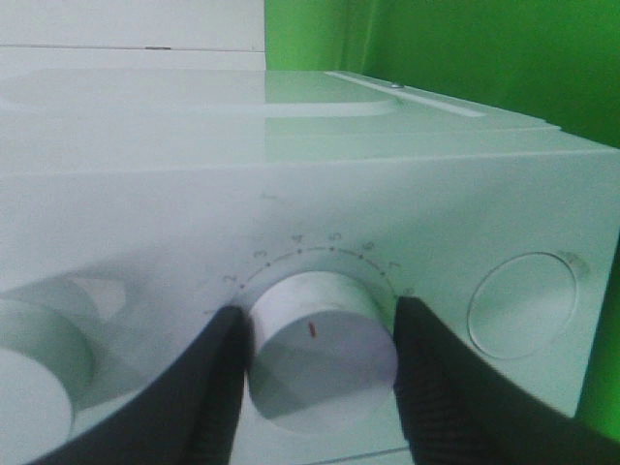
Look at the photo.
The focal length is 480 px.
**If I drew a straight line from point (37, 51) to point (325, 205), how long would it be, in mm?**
about 961 millimetres

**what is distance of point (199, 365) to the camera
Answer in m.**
about 0.091 metres

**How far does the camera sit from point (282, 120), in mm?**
about 168 millimetres

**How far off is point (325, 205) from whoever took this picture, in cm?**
about 11.9 centimetres

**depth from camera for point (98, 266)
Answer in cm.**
about 11.3 centimetres

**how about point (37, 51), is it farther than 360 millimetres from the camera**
yes

